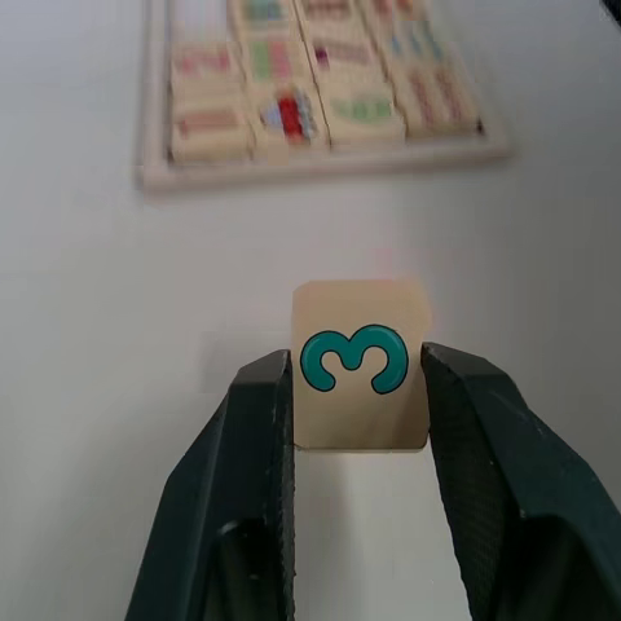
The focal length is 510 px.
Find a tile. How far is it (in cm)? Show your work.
Location: (210, 128)
Edge pixels: (169, 132), (248, 126)
Size in pixels = sqrt((248 - 169)^2 + (132 - 126)^2) = 79 px
True size: about 2.9 cm
Distance from the camera = focal length * true size / size in pixels = 510 * 2.9 / 79 = 18.7 cm
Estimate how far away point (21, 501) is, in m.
0.120
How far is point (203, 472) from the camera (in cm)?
6.7
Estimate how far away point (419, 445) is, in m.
0.095
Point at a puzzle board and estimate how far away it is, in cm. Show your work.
Location: (313, 89)
Edge pixels: (142, 96), (487, 96)
Size in pixels = 487 - 142 = 345 px
True size: about 13.8 cm
Distance from the camera = focal length * true size / size in pixels = 510 * 13.8 / 345 = 20.4 cm
